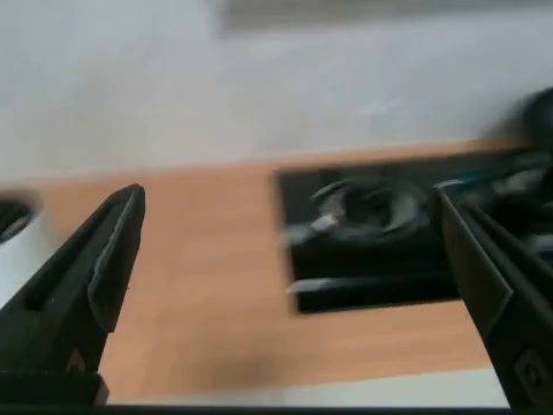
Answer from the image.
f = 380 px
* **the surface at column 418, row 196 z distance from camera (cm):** 69
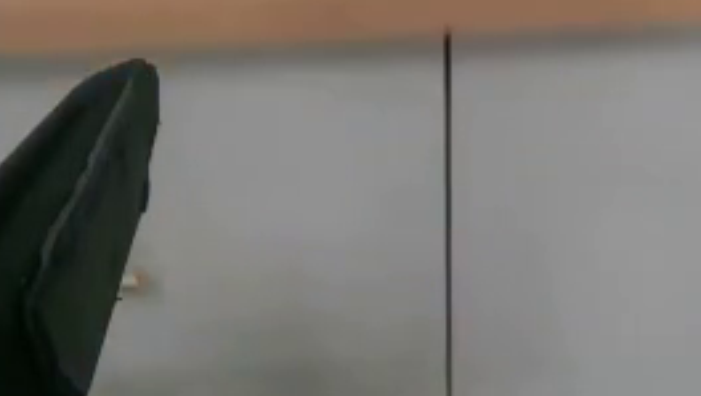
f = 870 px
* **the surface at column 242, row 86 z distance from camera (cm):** 35
